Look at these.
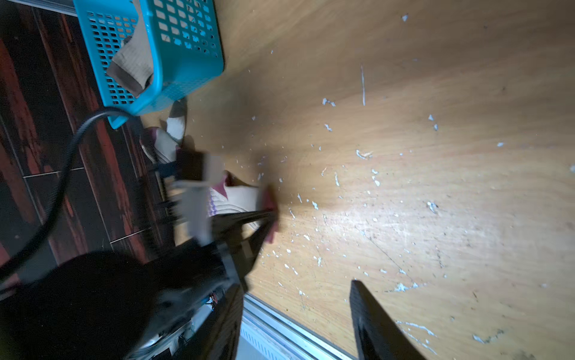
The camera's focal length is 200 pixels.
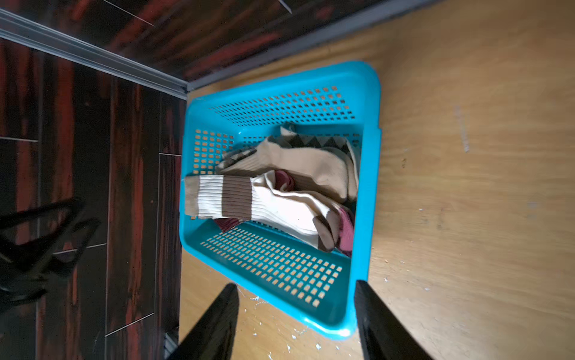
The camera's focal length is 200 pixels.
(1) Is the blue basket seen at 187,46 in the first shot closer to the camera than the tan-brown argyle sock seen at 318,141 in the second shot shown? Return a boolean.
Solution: True
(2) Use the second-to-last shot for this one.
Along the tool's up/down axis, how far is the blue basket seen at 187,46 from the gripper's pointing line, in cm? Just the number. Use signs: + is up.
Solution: +11.2
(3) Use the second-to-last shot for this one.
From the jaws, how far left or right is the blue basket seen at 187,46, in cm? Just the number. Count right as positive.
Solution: -12.7
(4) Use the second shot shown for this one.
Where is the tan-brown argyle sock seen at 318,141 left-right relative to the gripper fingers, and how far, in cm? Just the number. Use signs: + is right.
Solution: +4.1
